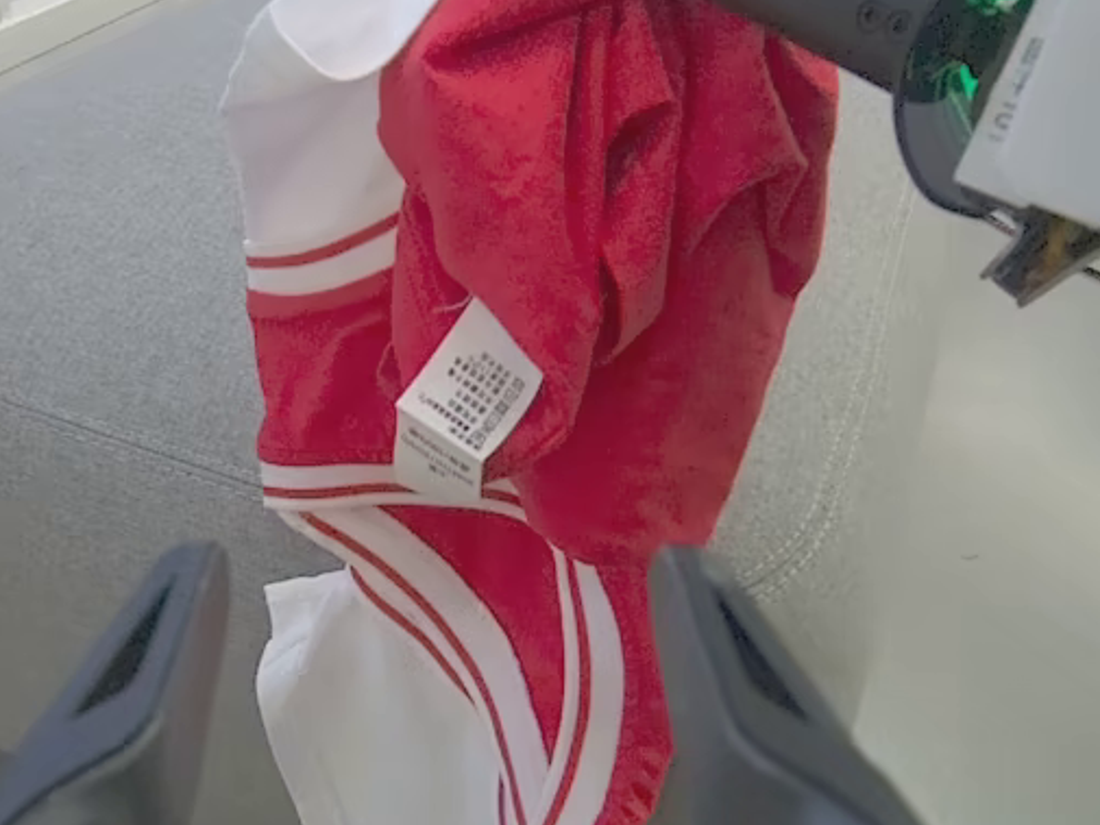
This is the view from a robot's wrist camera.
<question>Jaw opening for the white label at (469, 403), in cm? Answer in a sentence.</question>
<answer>The width of the white label at (469, 403) is 2.3 cm.</answer>
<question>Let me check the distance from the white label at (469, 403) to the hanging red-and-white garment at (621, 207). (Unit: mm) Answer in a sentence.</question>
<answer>The distance from the white label at (469, 403) to the hanging red-and-white garment at (621, 207) is 51 mm.</answer>
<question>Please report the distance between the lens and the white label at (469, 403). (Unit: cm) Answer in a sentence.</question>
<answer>The white label at (469, 403) lies at roughly 22.1 cm from the camera.</answer>
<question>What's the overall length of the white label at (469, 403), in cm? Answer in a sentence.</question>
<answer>The longest visible dimension of the white label at (469, 403) is 4.2 cm.</answer>
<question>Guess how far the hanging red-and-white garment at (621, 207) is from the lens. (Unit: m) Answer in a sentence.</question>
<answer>Measured from the camera, the hanging red-and-white garment at (621, 207) is 0.217 m away.</answer>
